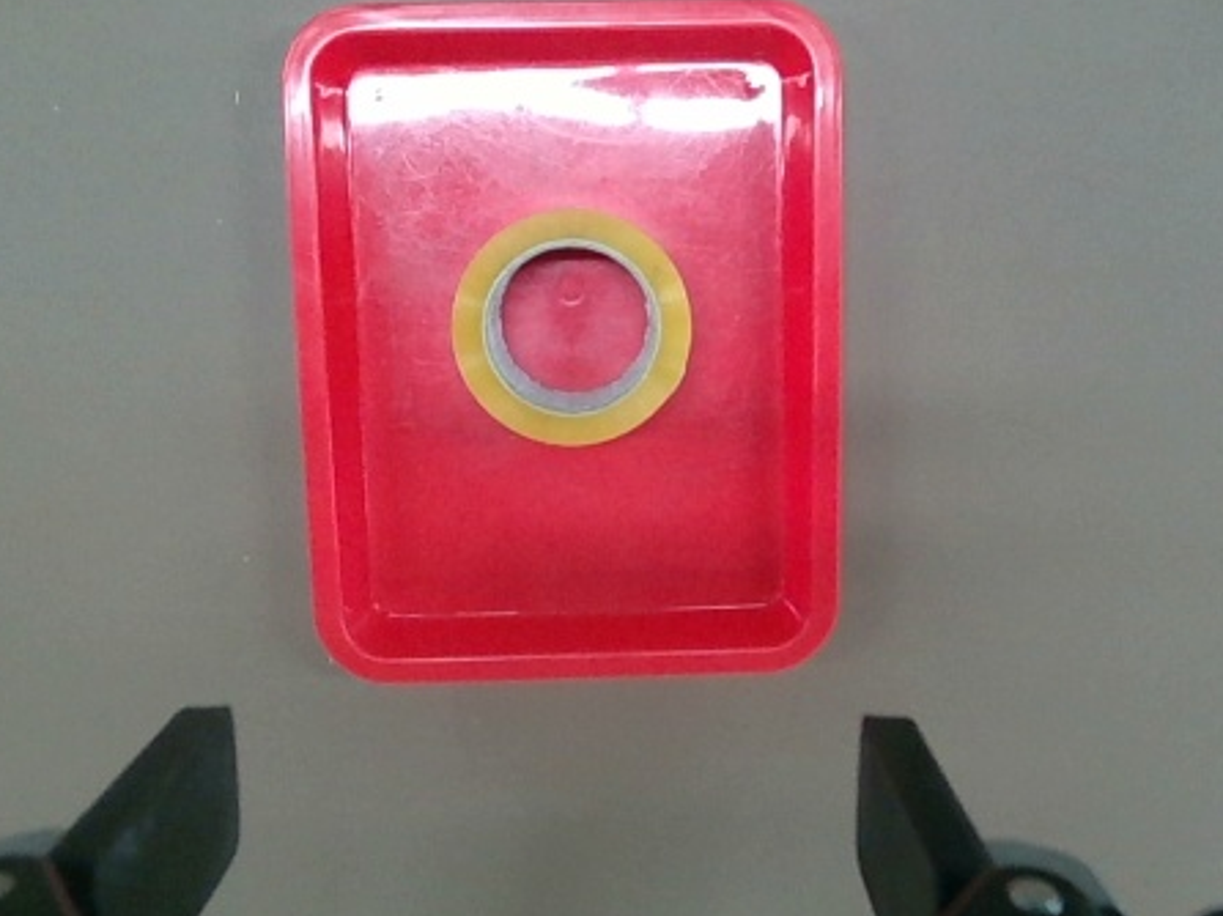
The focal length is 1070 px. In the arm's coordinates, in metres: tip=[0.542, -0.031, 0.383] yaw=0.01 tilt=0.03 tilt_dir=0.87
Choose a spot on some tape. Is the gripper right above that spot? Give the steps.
Tape: at (544, 412)
Where the gripper would land: (585, 414)
Gap right in the picture ~ -0.019 m
Gap up in the picture ~ 0.001 m
Picture right, in the arm's axes = (cos(yaw), sin(yaw)) = (cos(0.01), sin(0.01)) = (1.000, 0.010)
Picture up, in the arm's axes = (-sin(yaw), cos(yaw)) = (-0.010, 1.000)
Move = gap right * picture right + gap up * picture up = -0.019 * (1.000, 0.010) + 0.001 * (-0.010, 1.000) = (-0.019, 0.001) m
Goal = tip + move = (0.542, -0.031) + (-0.019, 0.001) = (0.523, -0.030) m
Distance to move = sqrt((-0.019)**2 + 0.001**2) = 0.019 m
Lined up (within 0.02 m)? 0.019 < 0.02, so yes
